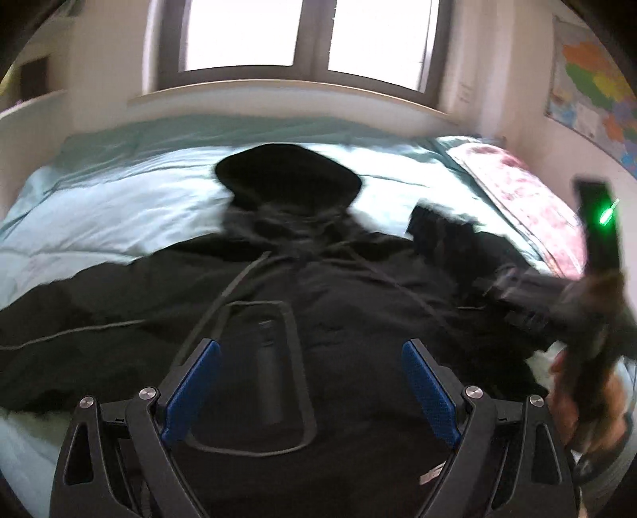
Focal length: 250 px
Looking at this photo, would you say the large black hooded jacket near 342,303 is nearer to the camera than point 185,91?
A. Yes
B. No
A
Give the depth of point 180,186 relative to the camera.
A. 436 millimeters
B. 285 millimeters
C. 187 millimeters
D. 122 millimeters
A
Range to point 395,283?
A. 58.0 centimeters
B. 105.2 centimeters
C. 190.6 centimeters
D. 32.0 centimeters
D
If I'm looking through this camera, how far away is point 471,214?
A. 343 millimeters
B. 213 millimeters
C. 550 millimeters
C
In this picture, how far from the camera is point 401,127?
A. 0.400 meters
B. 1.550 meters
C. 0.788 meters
C
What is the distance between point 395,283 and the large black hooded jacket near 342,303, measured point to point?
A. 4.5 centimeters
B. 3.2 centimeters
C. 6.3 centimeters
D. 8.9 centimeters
D
